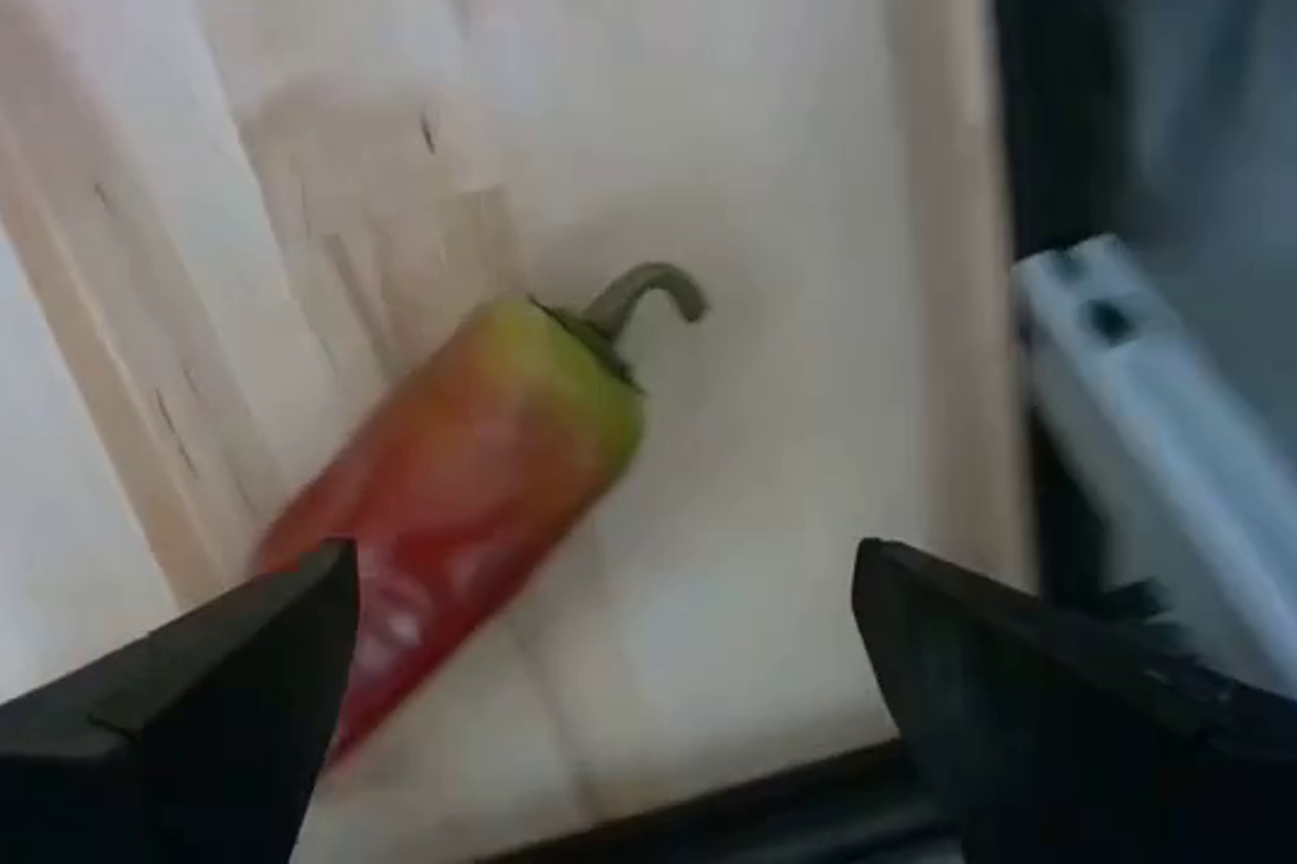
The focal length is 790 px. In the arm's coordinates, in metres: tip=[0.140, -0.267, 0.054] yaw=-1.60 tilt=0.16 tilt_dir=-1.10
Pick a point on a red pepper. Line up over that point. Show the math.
Red pepper: at (461, 487)
Going straight down, the gripper lands at: (580, 510)
Offset right in the picture: about -0.019 m
Offset up in the picture: about 0.004 m
Picture right, in the arm's axes = (cos(yaw), sin(yaw)) = (cos(-1.60), sin(-1.60)) = (-0.029, -1.000)
Picture up, in the arm's axes = (-sin(yaw), cos(yaw)) = (1.000, -0.029)
Move = offset right * picture right + offset up * picture up = -0.019 * (-0.029, -1.000) + 0.004 * (1.000, -0.029) = (0.005, 0.019) m
New position = tip + move = (0.140, -0.267) + (0.005, 0.019) = (0.145, -0.248) m
Distance to move = sqrt(0.005^2 + 0.019^2) = 0.01965 m
Lined up already (within 0.02 m)? 0.01965 < 0.02, so yes
